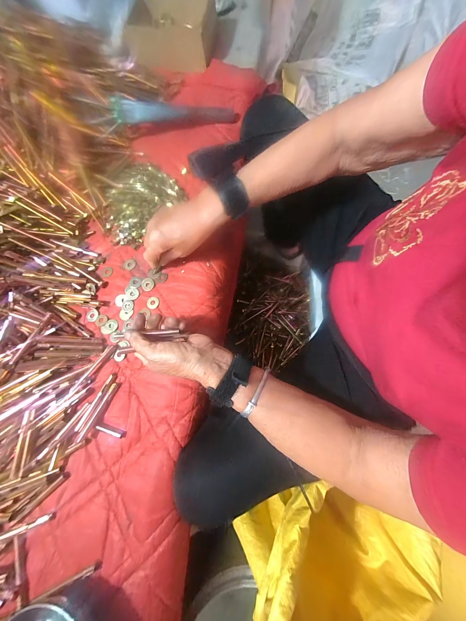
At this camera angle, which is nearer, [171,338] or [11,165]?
[171,338]

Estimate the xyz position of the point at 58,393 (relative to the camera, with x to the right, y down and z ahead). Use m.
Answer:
(-0.274, 0.131, 0.356)

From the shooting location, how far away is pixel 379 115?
234 millimetres

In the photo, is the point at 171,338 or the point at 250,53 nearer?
the point at 171,338

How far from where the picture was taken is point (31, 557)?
1.025ft

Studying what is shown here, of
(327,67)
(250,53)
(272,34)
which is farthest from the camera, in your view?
(327,67)

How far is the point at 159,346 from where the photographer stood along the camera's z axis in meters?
0.28

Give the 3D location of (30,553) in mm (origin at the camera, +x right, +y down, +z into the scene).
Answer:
(-280, 337, 313)

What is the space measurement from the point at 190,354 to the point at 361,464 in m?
0.21

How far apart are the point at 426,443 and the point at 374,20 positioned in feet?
5.49

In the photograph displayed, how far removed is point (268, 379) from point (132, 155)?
21.01 inches

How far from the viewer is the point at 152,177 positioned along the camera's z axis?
1.452 ft

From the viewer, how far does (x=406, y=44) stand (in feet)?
3.26

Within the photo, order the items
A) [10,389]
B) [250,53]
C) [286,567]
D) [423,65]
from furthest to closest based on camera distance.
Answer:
1. [250,53]
2. [10,389]
3. [286,567]
4. [423,65]

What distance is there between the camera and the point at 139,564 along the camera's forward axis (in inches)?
11.44

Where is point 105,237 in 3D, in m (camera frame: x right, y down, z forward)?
(-0.249, -0.142, 0.443)

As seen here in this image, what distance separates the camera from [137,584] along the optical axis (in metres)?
0.28

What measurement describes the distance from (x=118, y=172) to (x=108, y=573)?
0.67 meters

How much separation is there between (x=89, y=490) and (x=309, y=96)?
1.42 m

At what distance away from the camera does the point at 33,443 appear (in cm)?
33.8

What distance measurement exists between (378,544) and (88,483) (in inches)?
20.82

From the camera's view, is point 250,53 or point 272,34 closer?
point 250,53

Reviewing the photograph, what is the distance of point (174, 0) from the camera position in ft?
1.72
